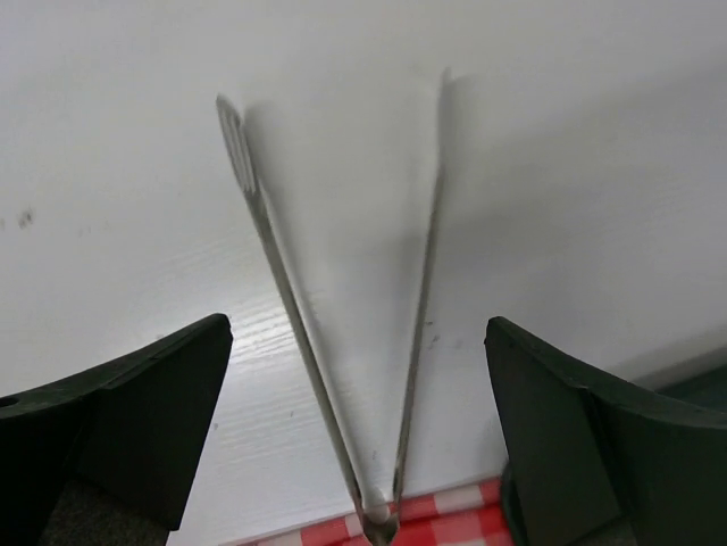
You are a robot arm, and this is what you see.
* **camera distance difference point column 61, row 69 vs point column 163, row 347 (m):** 0.164
* **point column 40, row 421 range from camera (m):** 0.066
* **point column 373, row 91 / point column 40, row 421 distance (m):** 0.245
* **point column 373, row 91 distance from viewpoint (m):** 0.268
* **point column 532, row 447 depth (m):** 0.106
* **camera depth of point column 292, row 171 (m):** 0.271
